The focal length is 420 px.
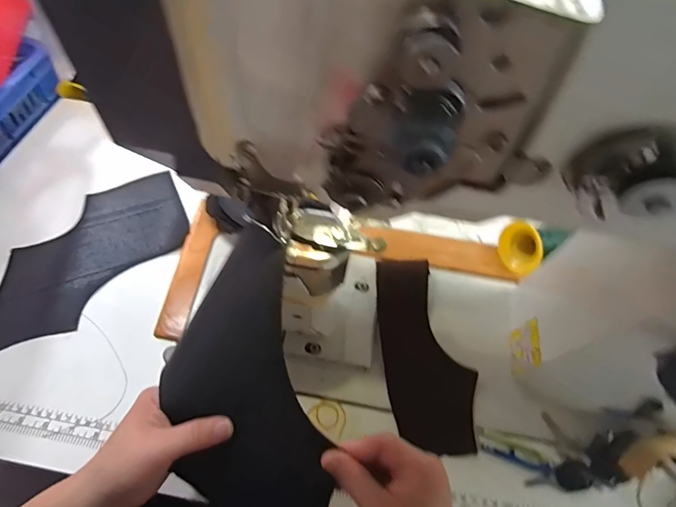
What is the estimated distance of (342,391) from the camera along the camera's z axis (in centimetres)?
45.2

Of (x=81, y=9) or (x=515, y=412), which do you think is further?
(x=515, y=412)

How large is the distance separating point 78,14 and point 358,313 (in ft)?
1.263

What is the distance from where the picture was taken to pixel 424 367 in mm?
471

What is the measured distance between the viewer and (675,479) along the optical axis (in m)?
0.440

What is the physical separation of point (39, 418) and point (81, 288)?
0.147 metres

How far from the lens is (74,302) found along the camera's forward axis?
465 mm

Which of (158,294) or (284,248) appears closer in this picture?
(284,248)

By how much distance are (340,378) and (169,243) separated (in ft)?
0.907

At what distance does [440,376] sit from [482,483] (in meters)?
0.106

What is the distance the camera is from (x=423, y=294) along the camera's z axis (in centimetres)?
49.5

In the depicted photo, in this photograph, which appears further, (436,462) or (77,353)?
(77,353)

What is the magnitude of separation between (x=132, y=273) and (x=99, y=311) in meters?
0.057

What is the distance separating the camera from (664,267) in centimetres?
30.1

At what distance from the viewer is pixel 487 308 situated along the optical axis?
511mm

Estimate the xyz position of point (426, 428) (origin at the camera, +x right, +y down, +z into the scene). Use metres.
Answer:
(0.089, 0.180, 0.439)

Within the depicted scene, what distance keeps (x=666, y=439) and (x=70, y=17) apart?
0.594m

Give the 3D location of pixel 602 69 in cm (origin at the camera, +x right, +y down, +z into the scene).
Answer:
(8.0, -5.6, 13.4)

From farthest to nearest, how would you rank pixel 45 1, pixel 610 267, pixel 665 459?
pixel 665 459, pixel 610 267, pixel 45 1

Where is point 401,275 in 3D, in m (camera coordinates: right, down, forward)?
(0.071, 0.026, 0.492)

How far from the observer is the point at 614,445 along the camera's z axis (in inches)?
17.35

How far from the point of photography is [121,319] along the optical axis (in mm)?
493

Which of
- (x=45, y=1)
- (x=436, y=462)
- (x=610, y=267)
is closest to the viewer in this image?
(x=45, y=1)
